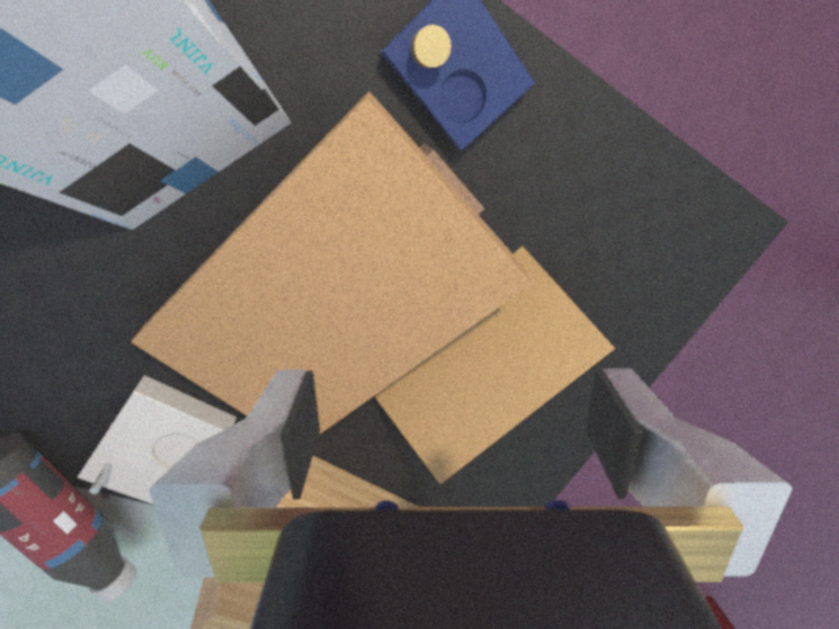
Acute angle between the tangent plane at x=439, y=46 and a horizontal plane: 0°
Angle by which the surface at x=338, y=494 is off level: 90°
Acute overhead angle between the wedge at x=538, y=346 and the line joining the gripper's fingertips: 41°
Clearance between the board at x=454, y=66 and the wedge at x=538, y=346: 8 centimetres
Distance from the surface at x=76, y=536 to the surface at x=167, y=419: 11 centimetres
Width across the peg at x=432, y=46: 2 centimetres
